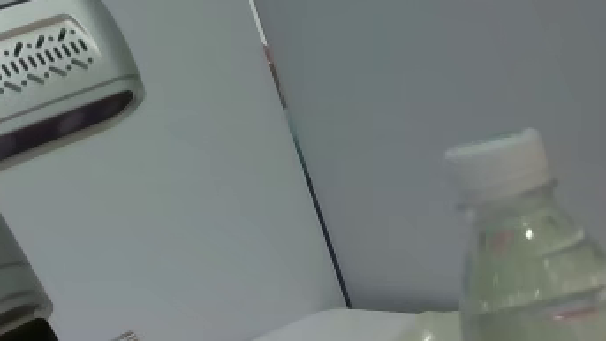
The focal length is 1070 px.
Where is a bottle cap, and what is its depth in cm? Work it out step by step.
Location: (506, 166)
Endpoints: (452, 180), (545, 154)
Apparent span = √((545 − 452)² + (180 − 154)²) = 97 px
Actual span ≈ 3.1 cm
Distance from the camera = focal length × actual span / apparent span = 1070 × 3.1 / 97 = 34.2 cm
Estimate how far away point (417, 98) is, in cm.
81.6
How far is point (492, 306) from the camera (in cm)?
35.9
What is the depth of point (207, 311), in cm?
93.7
